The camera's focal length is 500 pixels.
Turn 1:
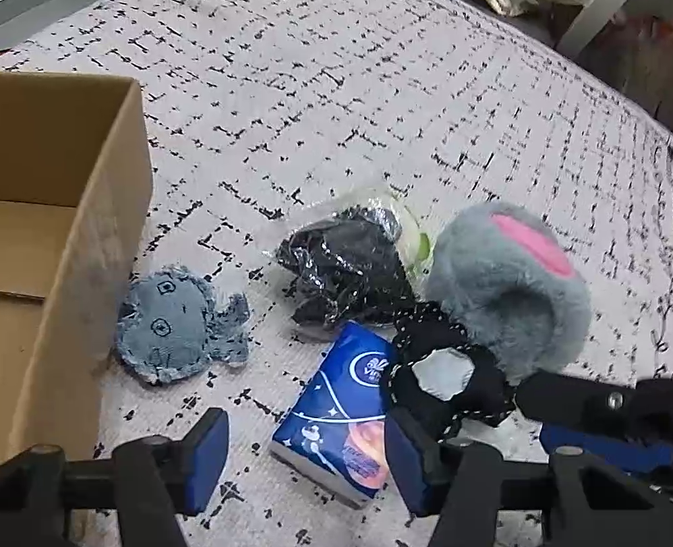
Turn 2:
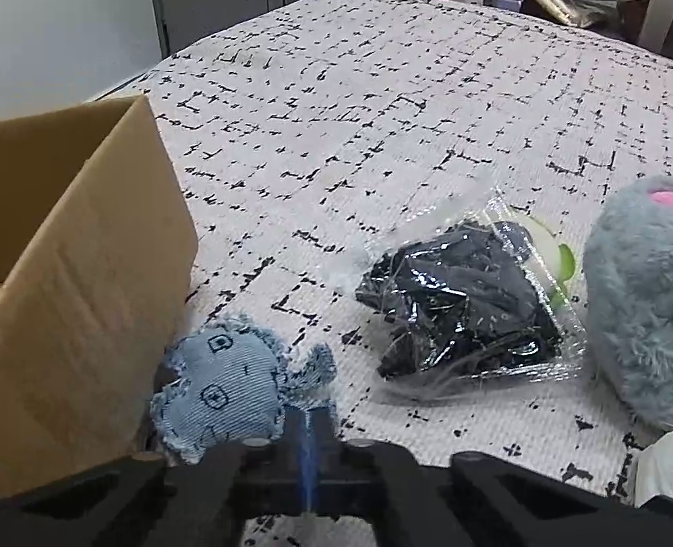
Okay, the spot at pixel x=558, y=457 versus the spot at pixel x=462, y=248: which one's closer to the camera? spot at pixel x=558, y=457
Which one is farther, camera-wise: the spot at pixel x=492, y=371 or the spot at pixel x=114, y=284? spot at pixel x=492, y=371
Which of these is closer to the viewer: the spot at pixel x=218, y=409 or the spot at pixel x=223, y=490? spot at pixel x=223, y=490
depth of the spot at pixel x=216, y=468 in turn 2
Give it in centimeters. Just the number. 8.7
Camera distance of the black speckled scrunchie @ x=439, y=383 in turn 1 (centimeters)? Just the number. 20.4
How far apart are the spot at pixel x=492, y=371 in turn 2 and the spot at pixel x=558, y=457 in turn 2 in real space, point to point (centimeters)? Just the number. 3.9
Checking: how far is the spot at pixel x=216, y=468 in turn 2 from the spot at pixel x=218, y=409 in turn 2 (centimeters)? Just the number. 6.6
